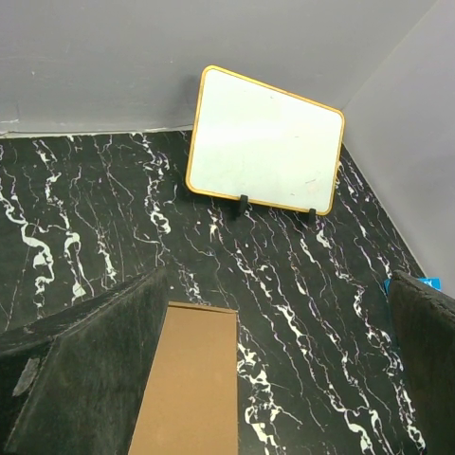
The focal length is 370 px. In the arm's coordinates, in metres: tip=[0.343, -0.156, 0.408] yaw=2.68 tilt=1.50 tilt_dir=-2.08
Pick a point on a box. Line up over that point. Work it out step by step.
Box: at (187, 416)
Where the gripper would land: (108, 415)
Gap right in the picture: about 0.083 m
Gap up in the picture: about 0.002 m
Picture right, in the arm's axes = (cos(yaw), sin(yaw)) = (cos(2.68), sin(2.68)) = (-0.895, 0.445)
Picture up, in the arm's axes = (-sin(yaw), cos(yaw)) = (-0.445, -0.895)
Move = gap right * picture right + gap up * picture up = 0.083 * (-0.895, 0.445) + 0.002 * (-0.445, -0.895) = (-0.075, 0.035) m
New position = tip + move = (0.343, -0.156) + (-0.075, 0.035) = (0.268, -0.121) m
Length of the move = sqrt((-0.075)^2 + 0.035^2) = 0.083 m
Lined up to begin with (within 0.02 m)? 0.083 >= 0.02, so no
